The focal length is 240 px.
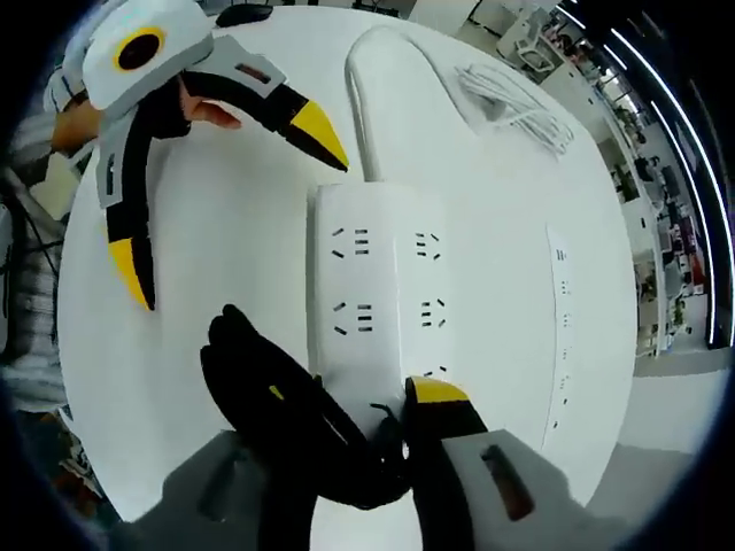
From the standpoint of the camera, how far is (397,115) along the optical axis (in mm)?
223

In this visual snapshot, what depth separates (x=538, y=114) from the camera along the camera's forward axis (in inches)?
9.65

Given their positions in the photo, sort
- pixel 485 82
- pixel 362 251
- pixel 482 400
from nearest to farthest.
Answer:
pixel 362 251, pixel 482 400, pixel 485 82

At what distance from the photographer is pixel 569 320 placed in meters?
0.245

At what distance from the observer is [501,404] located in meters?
0.199

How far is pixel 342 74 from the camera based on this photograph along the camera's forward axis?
21.8cm

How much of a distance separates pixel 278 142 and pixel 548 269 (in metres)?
0.335

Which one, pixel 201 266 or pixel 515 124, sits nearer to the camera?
pixel 201 266

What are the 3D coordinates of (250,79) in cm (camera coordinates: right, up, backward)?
(-6.6, 11.2, -9.5)

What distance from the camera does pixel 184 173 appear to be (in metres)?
0.162

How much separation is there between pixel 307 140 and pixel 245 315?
0.126 m

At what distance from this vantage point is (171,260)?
0.494 ft

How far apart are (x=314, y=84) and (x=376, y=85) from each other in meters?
0.074

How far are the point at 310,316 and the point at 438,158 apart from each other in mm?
196

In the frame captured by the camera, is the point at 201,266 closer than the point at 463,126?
Yes

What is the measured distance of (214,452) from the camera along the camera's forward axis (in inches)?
1.77

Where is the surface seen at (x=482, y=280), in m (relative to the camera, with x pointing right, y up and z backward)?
(0.112, -0.007, -0.213)

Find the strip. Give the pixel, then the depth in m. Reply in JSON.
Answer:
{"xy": [380, 288], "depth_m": 0.149}
